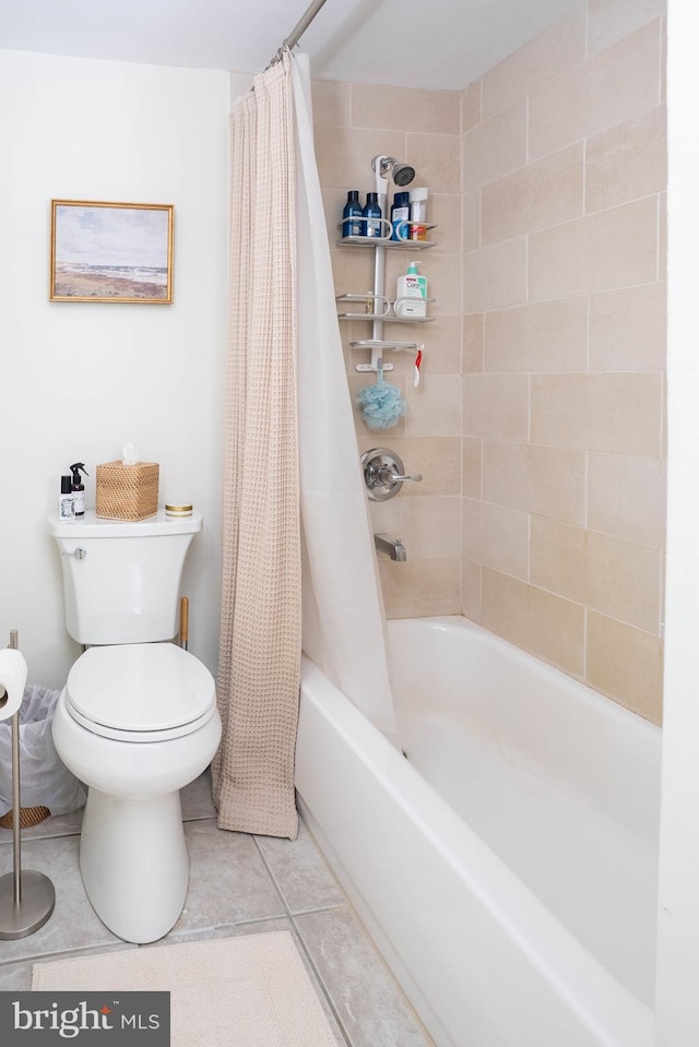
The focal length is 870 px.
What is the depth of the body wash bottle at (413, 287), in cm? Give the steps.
Edges: (414, 262), (409, 319)
Real size ≈ 18.6 cm
Size in pixels = √((414 − 409)² + (319 − 262)²) = 57 px
Distance = focal length × real size ÷ size in pixels = 870 × 18.6 ÷ 57 = 283.9 cm
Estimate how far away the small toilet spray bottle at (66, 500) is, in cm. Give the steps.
Edges: (66, 474), (66, 520)
Real size ≈ 13.5 cm
Size in pixels = 520 − 474 = 46 px
Distance = focal length × real size ÷ size in pixels = 870 × 13.5 ÷ 46 = 255.3 cm
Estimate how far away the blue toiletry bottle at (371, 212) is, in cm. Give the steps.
Edges: (372, 192), (371, 237)
Real size ≈ 14.3 cm
Size in pixels = √((372 − 371)² + (237 − 192)²) = 45 px
Distance = focal length × real size ÷ size in pixels = 870 × 14.3 ÷ 45 = 276.5 cm
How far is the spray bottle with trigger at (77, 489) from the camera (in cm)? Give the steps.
Edges: (77, 462), (83, 515)
Real size ≈ 16.0 cm
Size in pixels = √((83 − 77)² + (515 − 462)²) = 53 px
Distance = focal length × real size ÷ size in pixels = 870 × 16.0 ÷ 53 = 262.6 cm
